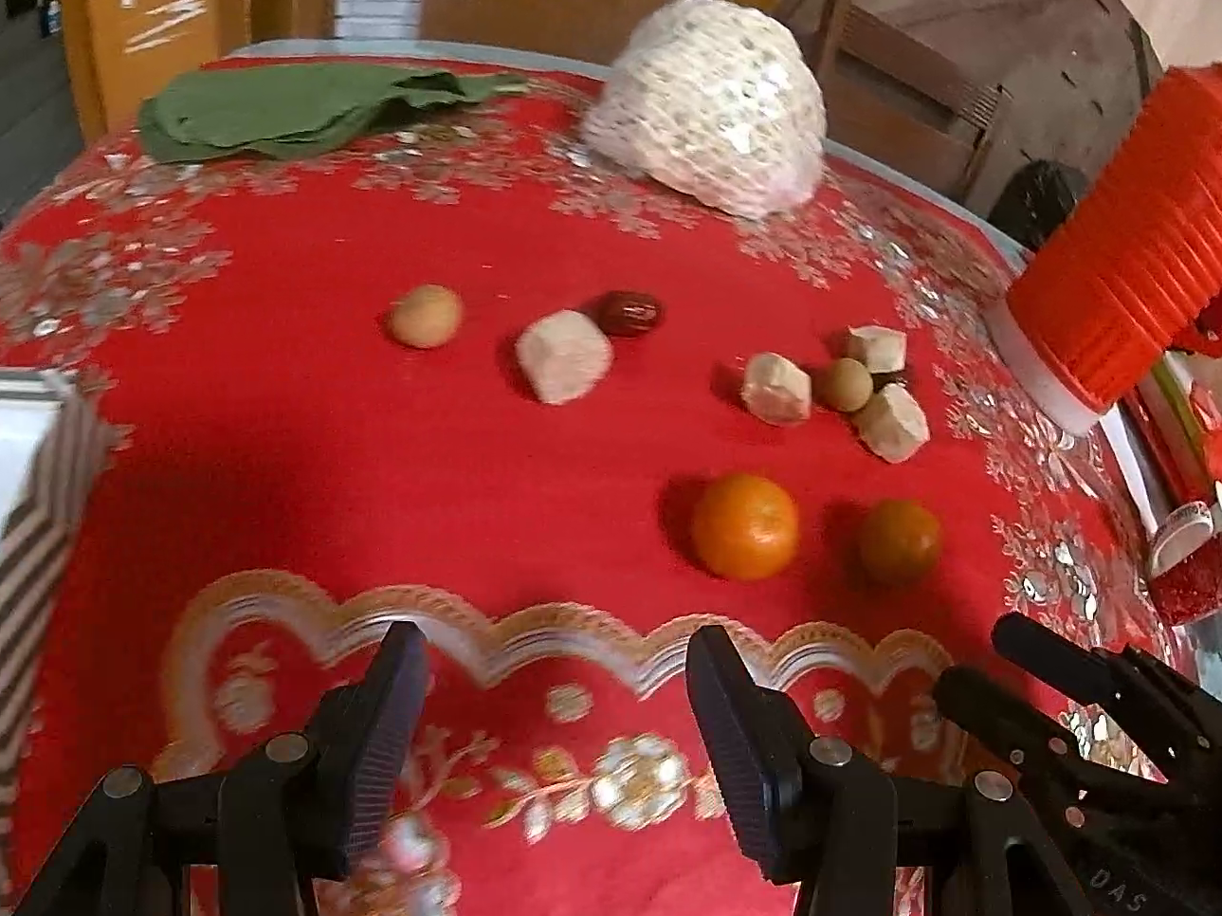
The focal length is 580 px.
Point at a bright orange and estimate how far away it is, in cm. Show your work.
Location: (743, 528)
Edges: (744, 473), (744, 580)
Span in the image = 580 - 473 = 107 px
Physical span ≈ 3.4 cm
Distance from the camera = focal length · physical span / span in the image = 580 · 3.4 / 107 = 18.4 cm
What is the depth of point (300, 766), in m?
0.071
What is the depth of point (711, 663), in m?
0.103
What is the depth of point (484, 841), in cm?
13.4
